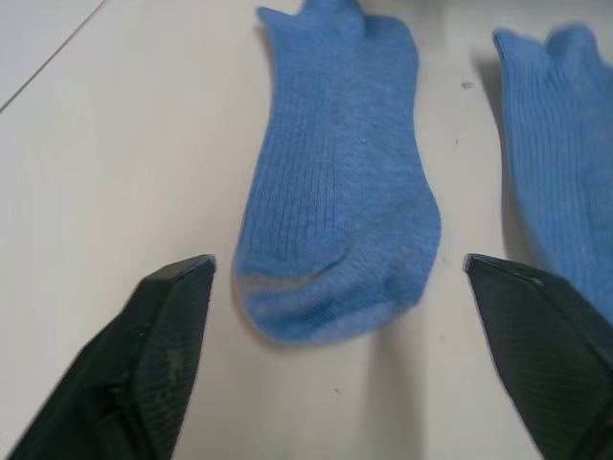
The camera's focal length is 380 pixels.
[INFO] point x=544, y=239 distance from viewpoint (centimeters): 14.9
[INFO] point x=578, y=352 distance from viewpoint (centimeters): 6.1
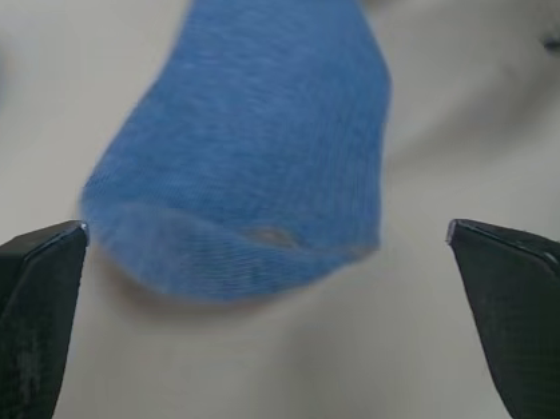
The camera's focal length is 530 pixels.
[INFO] point x=193, y=191 distance from viewpoint (centimeters): 15.0
[INFO] point x=507, y=324 distance from viewpoint (centimeters): 8.7
